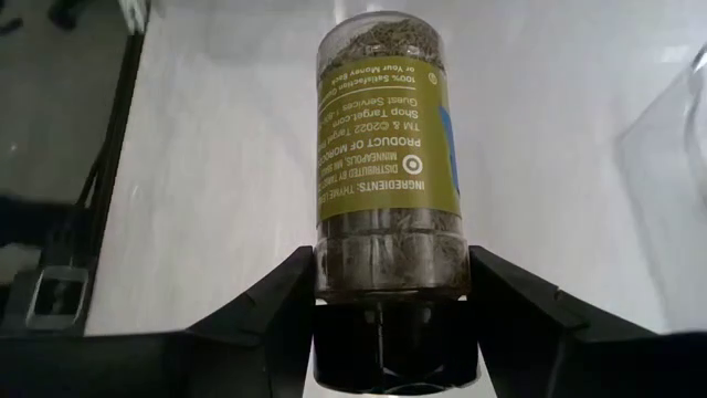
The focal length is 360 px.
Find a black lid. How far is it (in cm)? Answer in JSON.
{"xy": [393, 346], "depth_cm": 7.9}
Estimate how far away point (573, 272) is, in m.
0.303
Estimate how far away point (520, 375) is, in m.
0.072
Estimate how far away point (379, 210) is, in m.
0.087
